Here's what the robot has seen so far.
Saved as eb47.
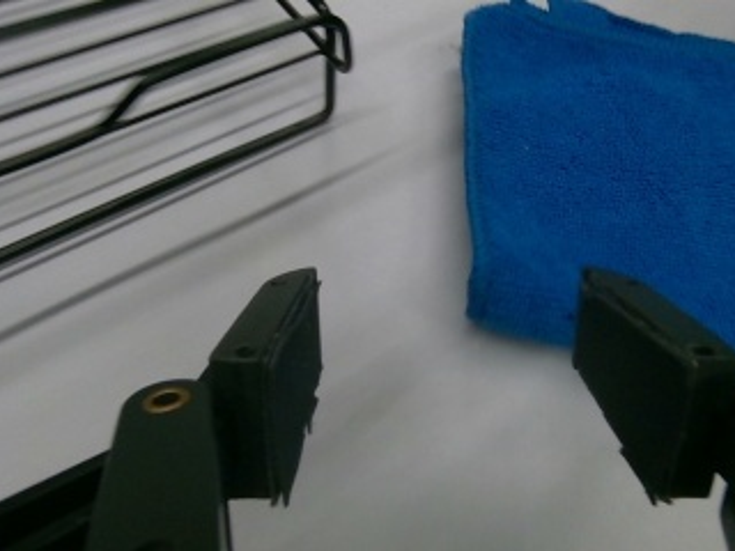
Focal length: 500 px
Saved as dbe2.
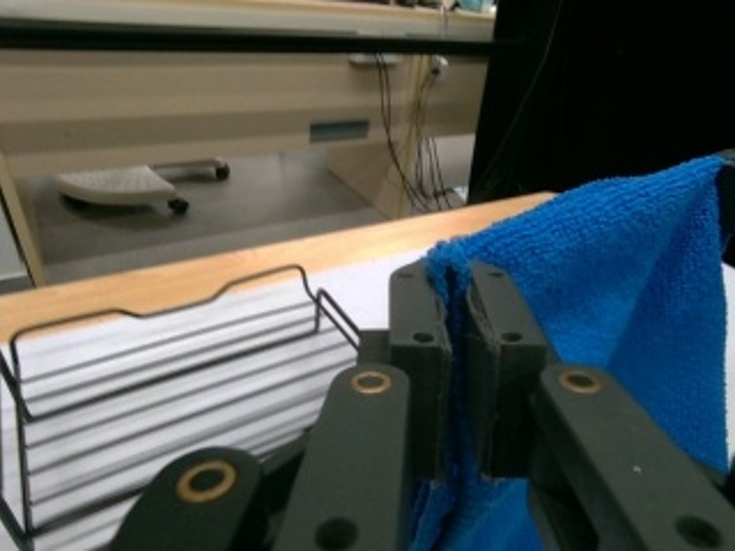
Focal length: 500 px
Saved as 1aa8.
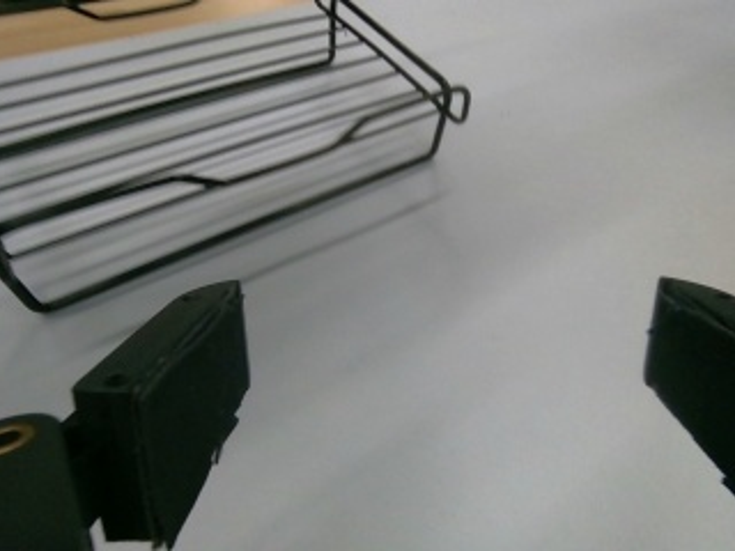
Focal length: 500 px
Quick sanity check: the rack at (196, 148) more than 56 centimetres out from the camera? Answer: No.
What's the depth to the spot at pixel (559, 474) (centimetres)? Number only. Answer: 17.5
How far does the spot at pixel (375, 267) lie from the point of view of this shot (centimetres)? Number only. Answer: 22.6
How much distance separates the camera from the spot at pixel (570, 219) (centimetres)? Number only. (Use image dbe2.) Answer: 13.0
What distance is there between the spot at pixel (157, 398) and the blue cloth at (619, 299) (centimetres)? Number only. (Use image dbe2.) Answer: 29.6
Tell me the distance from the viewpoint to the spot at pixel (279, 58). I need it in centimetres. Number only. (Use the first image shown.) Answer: 21.3
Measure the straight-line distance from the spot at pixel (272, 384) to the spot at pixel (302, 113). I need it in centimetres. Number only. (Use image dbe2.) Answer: 128.4
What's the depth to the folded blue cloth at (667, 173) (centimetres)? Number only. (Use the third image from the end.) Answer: 17.5
